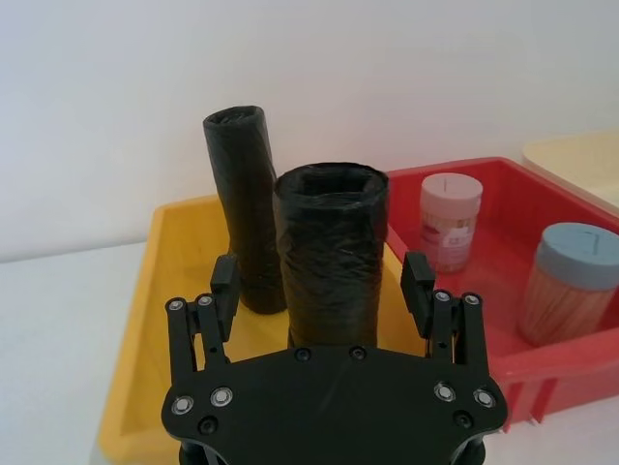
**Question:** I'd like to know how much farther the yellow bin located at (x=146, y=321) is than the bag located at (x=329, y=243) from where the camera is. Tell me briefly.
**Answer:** Estimated 8.8 cm.

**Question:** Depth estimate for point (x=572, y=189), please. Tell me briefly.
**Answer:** Looks like 33.0 cm.

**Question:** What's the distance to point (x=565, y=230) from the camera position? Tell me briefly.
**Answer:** Maybe 25.5 cm.

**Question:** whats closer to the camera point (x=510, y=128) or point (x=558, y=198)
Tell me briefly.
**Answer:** Point (x=558, y=198).

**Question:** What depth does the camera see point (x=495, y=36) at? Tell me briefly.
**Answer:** The depth is 41.2 cm.

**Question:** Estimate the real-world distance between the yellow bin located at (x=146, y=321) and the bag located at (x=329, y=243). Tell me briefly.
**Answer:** About 14.5 cm, straight-line.

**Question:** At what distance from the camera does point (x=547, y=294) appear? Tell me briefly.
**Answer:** It's 25.4 cm away.

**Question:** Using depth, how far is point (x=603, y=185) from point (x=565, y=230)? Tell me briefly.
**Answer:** Approximately 28.5 cm.

